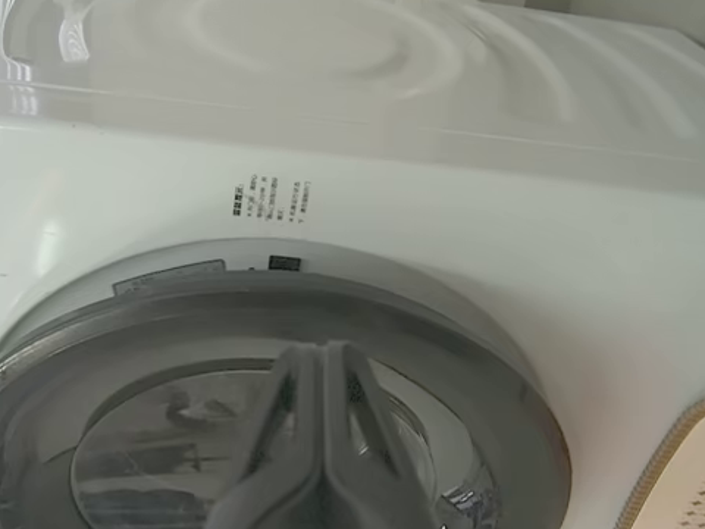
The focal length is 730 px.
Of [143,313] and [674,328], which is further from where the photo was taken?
[674,328]

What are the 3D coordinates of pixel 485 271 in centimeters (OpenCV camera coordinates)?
(8.3, 0.4, 46.3)

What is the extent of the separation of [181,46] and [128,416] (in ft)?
0.874

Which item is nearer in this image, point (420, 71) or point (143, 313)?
point (143, 313)

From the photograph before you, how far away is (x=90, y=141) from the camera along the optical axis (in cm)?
39.9

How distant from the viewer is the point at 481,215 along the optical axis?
17.29 inches

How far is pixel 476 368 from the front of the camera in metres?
0.440

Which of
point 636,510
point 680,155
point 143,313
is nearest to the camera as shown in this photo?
point 143,313

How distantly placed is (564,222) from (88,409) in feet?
1.083

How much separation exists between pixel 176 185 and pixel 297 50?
18.0 centimetres

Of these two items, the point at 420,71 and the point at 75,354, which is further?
the point at 420,71

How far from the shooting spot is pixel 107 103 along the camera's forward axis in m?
0.421

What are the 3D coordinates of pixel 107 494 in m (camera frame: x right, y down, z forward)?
(-0.194, 0.182, 0.566)

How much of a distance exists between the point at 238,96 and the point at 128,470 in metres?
0.304

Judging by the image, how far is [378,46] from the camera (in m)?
0.573

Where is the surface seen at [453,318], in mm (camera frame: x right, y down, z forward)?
(60, 32, 448)

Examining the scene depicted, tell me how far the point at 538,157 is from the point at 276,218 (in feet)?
0.529

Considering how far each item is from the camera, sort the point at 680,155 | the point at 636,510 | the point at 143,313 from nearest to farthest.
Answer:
the point at 143,313 → the point at 680,155 → the point at 636,510

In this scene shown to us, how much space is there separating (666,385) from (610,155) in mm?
177

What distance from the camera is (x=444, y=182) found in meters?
0.425

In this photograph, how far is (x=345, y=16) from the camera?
63.2cm

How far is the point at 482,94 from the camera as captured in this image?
1.697 ft

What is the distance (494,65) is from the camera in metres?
0.571
